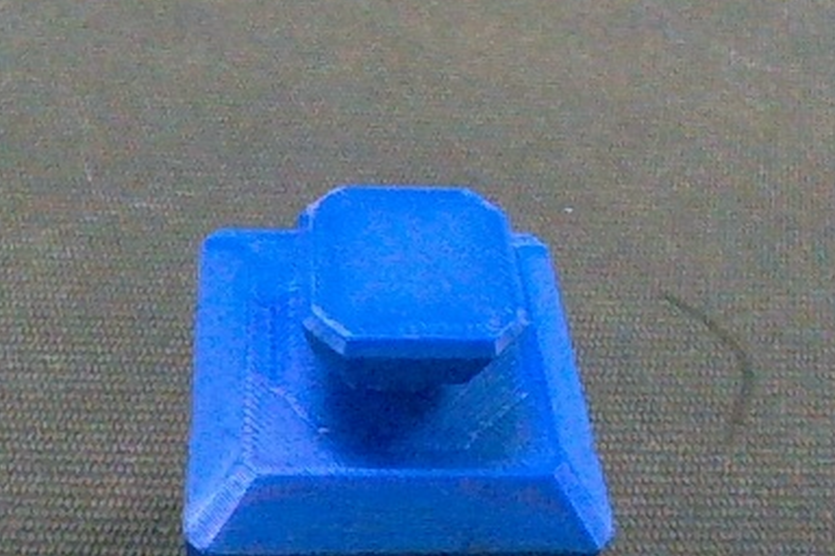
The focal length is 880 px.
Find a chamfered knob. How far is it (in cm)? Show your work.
Pixel: (392, 472)
Edges: (190, 450), (594, 450)
Size in pixels = 594 - 190 = 404 px
Real size ~ 4.3 cm
Depth = focal length * real size / size in pixels = 880 * 4.3 / 404 = 9.4 cm
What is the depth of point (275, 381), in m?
0.10
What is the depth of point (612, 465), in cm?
18.1
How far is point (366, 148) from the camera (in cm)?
23.7
